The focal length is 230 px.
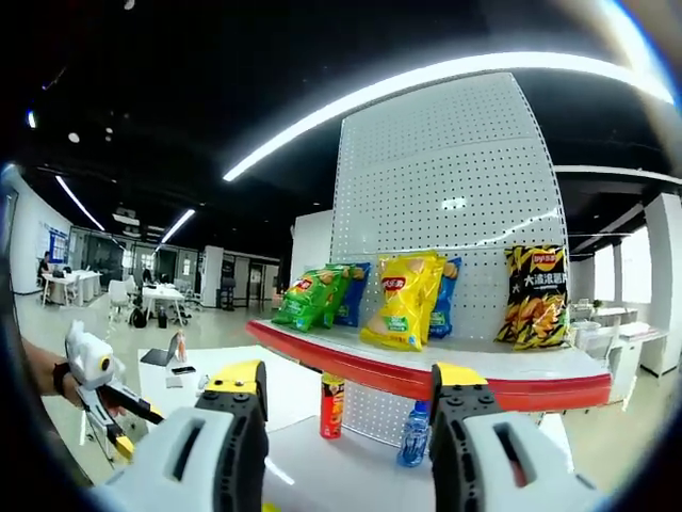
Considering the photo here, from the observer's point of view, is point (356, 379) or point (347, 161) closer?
point (356, 379)

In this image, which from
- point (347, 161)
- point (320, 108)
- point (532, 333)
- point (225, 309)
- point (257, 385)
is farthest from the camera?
point (225, 309)

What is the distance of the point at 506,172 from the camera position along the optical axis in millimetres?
439

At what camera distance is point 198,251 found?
6.557 m

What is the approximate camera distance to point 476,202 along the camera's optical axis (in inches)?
19.20

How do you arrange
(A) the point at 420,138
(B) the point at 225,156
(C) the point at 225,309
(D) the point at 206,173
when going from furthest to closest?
(C) the point at 225,309, (D) the point at 206,173, (B) the point at 225,156, (A) the point at 420,138

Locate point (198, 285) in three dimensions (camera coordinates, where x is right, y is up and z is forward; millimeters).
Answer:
(-5311, -1007, 6498)

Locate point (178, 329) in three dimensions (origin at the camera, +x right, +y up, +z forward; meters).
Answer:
(-3.845, -1.619, 3.724)

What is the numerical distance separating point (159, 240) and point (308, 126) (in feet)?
22.914

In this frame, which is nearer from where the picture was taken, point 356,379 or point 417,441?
point 356,379

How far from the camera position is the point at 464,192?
1.673 feet

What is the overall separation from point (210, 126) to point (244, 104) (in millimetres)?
602

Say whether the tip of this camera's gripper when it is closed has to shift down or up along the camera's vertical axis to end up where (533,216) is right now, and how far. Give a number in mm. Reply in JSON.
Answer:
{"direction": "up", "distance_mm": 150}

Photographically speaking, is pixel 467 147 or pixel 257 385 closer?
pixel 257 385

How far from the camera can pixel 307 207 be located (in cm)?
389.9

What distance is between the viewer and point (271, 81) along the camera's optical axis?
1557 millimetres

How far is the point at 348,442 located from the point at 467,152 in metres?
0.898

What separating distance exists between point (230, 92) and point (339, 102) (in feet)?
4.453

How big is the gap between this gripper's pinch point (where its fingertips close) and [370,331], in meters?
0.279

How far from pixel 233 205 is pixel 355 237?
3.768 metres

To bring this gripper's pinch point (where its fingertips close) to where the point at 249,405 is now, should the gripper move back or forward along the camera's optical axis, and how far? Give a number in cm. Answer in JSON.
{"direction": "back", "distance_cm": 6.8}

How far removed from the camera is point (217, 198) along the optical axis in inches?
137.17

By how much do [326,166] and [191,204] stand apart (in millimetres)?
2908

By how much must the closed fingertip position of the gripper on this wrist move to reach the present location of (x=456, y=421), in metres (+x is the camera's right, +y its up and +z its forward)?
(0.023, 0.002, -0.076)

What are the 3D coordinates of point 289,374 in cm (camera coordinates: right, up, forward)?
(-41.9, -80.5, 133.6)

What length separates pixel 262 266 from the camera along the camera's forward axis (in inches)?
264.86

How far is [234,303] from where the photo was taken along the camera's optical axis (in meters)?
6.837
